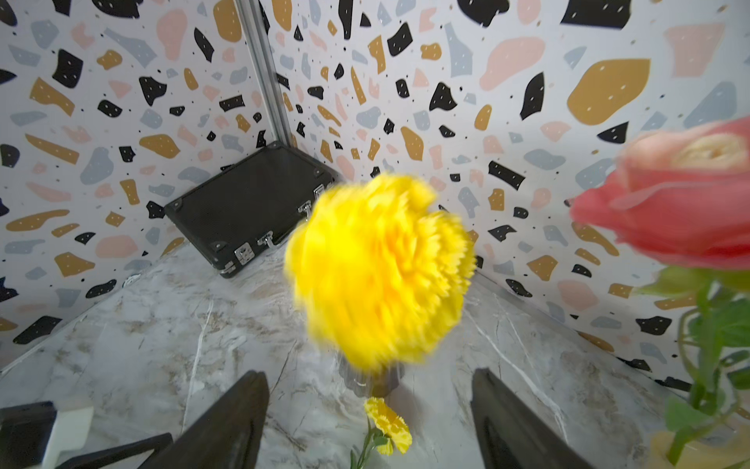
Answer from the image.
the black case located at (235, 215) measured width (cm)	29.6
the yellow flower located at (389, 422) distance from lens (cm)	32.8
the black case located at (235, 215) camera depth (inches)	20.5
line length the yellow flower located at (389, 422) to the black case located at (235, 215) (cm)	42.9
